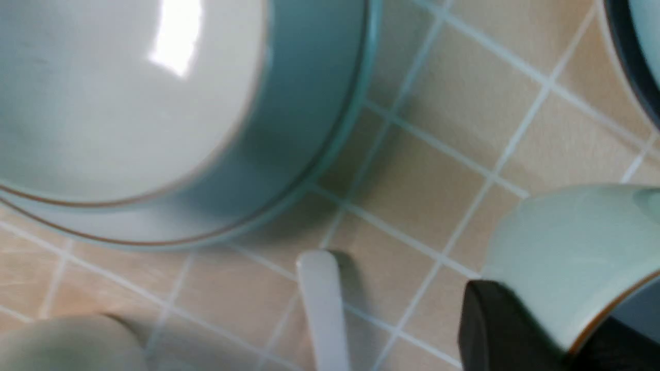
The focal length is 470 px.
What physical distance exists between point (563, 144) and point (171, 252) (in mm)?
161

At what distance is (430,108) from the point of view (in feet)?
0.568

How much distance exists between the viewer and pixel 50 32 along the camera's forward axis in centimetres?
16.1

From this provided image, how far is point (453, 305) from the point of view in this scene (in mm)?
199

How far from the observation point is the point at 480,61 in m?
0.167

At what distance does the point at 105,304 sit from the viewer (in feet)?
0.667

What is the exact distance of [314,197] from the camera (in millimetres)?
185

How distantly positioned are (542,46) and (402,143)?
0.192ft

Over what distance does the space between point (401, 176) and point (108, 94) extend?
11.2 cm

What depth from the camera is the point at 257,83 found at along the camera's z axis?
0.530 feet

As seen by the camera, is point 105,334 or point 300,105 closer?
point 300,105

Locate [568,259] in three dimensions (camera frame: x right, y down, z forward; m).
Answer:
(0.042, 0.012, 0.086)

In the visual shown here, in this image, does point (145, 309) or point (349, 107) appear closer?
point (349, 107)

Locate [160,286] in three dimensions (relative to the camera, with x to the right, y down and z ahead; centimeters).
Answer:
(-7.6, 4.0, 20.0)

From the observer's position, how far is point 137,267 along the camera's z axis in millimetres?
198

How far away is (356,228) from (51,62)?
12.6cm

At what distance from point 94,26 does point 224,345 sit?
0.137 metres

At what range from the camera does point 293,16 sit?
15.0 centimetres

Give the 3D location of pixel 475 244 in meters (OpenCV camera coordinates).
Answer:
(0.055, 0.021, 0.191)

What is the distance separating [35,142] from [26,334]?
0.069m

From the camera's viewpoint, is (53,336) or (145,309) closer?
(53,336)
